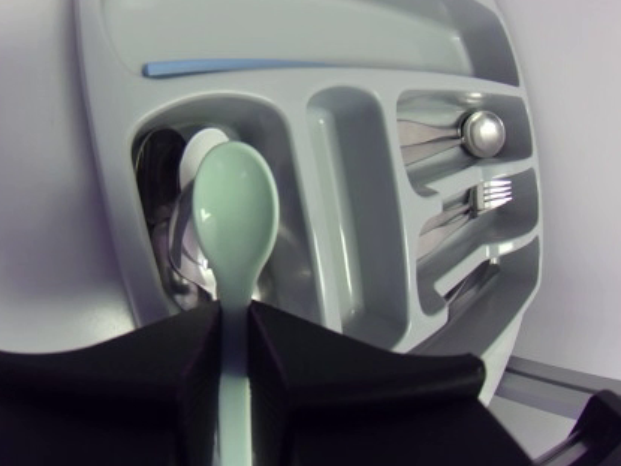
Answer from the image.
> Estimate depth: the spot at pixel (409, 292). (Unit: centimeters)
16.4
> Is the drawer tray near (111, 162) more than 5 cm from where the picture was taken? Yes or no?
yes
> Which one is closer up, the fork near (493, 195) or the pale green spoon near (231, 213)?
pale green spoon
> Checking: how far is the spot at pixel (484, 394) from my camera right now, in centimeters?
39.1
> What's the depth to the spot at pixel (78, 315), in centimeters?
11.3
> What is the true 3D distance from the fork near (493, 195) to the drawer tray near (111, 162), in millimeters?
309
